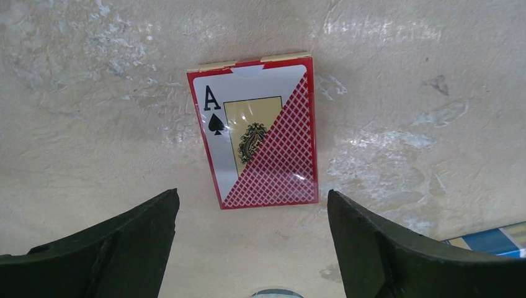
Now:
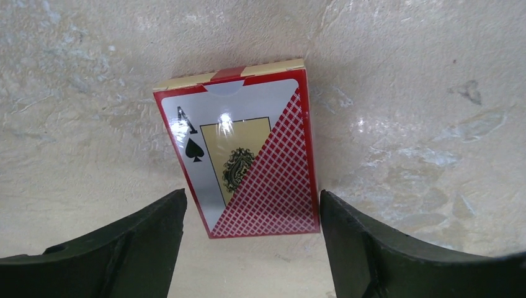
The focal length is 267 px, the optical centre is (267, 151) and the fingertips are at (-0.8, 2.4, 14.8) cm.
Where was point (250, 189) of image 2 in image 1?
[260, 161]
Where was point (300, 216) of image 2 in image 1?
[302, 187]
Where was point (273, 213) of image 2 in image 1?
[279, 183]
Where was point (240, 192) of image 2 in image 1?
[252, 163]
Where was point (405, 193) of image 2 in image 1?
[389, 172]
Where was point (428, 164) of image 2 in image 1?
[408, 146]
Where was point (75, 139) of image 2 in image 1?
[104, 118]
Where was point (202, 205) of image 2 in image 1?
[217, 175]
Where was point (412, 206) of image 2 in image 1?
[395, 184]
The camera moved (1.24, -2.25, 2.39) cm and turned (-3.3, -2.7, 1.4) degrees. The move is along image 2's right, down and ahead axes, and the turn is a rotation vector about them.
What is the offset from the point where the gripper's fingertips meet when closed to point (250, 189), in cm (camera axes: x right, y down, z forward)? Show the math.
Same point in image 1: (260, 161)
Lens distortion: small
With the camera's turn undone = (260, 161) rotated by (3.3, 2.7, -1.4) degrees = (273, 146)
Disparity in y = 146 - 189 = -43 px
Pixels from centre = 146 - 151 = -5 px
Depth = (focal length · move down - pixels from centre · move ahead) / disparity = (267 · (-2.25) - (-5) · 2.39) / (-43) = (-600.75 - (-11.95)) / (-43) = -588.8 / (-43) = 13.7 cm
Right of the camera = (x - centre x) · depth / focal length = (250 - 267) · 13.7 / 267 = -0.9 cm
Down from the camera = (y - centre y) · depth / focal length = (189 - 151) · 13.7 / 267 = 1.9 cm
From the fingertips = (right, down, depth) - fingertips = (-0.9, 1.9, 13.7) - (-0.8, 2.4, 14.8) = (-0.1, -0.5, -1.1) cm
Between the fingers? maybe
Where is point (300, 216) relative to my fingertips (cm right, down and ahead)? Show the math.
Same point in image 1: (302, 187)
Lens distortion: small
With the camera's turn undone = (302, 187) rotated by (3.3, 2.7, -1.4) degrees = (315, 171)
Disparity in y = 171 - 216 = -45 px
Pixels from centre = 171 - 151 = 20 px
Depth = (focal length · move down - pixels from centre · move ahead) / disparity = (267 · (-2.25) - 20 · 2.39) / (-45) = (-600.75 - 47.8) / (-45) = -648.55 / (-45) = 14.4 cm
Right of the camera = (x - centre x) · depth / focal length = (300 - 267) · 14.4 / 267 = 1.8 cm
Down from the camera = (y - centre y) · depth / focal length = (216 - 151) · 14.4 / 267 = 3.5 cm
From the fingertips = (right, down, depth) - fingertips = (1.8, 3.5, 14.4) - (-0.8, 2.4, 14.8) = (2.6, 1.1, -0.4) cm
Between the fingers? maybe
